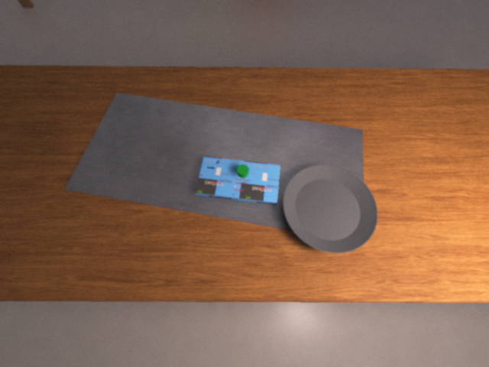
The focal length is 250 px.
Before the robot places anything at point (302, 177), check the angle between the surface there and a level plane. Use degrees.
approximately 32 deg
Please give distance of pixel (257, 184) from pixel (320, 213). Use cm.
approximately 14.4 cm
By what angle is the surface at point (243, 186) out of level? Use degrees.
approximately 0 deg
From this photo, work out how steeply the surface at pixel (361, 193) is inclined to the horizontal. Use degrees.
approximately 32 deg
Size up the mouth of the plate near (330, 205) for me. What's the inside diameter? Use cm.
approximately 18.7 cm
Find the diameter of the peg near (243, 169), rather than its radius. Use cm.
approximately 2.5 cm
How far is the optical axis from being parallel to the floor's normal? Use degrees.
approximately 25 deg
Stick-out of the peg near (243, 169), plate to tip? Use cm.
approximately 1.5 cm
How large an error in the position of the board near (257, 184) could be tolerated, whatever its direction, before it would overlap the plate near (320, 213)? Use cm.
approximately 1.5 cm
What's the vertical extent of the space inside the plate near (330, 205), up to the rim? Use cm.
approximately 1.7 cm
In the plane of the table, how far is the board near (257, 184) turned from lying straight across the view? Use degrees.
approximately 7 deg
